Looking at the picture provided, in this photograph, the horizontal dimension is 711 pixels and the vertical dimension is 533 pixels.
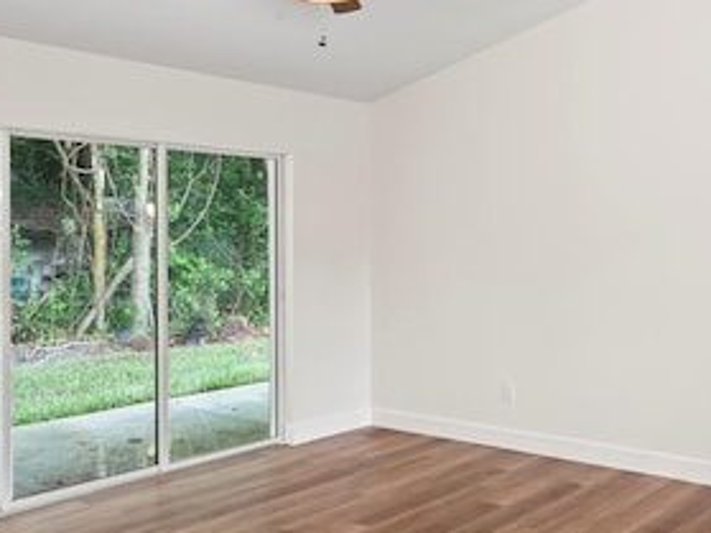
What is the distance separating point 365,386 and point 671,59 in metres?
3.39

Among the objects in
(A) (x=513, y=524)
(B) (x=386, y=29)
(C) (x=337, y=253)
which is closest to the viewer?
(A) (x=513, y=524)

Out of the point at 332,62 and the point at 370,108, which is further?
the point at 370,108

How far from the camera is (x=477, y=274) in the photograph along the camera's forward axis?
575cm

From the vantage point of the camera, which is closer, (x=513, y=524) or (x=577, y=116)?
(x=513, y=524)

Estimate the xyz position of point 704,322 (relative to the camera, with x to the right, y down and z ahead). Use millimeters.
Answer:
(2069, 336, 4558)

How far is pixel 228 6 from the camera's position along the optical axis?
447 cm

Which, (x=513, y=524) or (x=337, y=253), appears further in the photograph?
(x=337, y=253)

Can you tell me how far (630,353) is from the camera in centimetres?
492

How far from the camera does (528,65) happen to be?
537 centimetres

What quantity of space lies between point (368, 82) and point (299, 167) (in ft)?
2.58

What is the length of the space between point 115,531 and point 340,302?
2.40 metres

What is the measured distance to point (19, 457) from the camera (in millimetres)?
4980

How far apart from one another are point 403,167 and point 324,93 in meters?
0.79

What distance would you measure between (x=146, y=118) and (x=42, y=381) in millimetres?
1641

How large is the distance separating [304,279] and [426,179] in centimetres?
115

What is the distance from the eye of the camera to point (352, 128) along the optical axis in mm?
6341

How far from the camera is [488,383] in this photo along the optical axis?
573 centimetres

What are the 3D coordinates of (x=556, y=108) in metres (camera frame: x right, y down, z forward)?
(1.35, -1.05, 5.24)

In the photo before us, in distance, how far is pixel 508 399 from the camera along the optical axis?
561 cm

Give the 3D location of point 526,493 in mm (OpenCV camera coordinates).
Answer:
(999, 1312, 4651)

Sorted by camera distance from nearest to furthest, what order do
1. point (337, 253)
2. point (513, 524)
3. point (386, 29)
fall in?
point (513, 524), point (386, 29), point (337, 253)

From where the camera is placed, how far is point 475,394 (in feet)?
19.1
